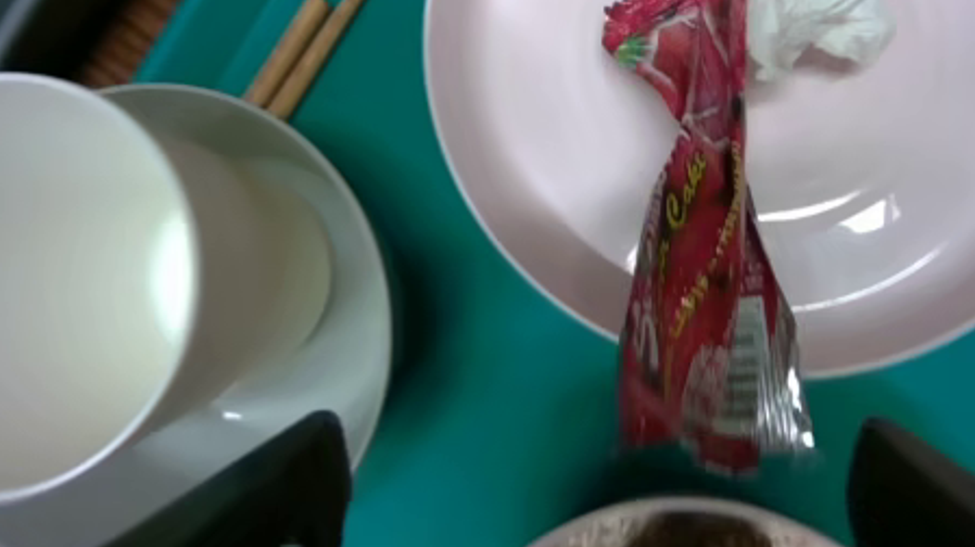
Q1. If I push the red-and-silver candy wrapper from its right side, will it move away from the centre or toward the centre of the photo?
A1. toward the centre

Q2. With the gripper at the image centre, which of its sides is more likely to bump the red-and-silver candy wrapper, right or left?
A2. right

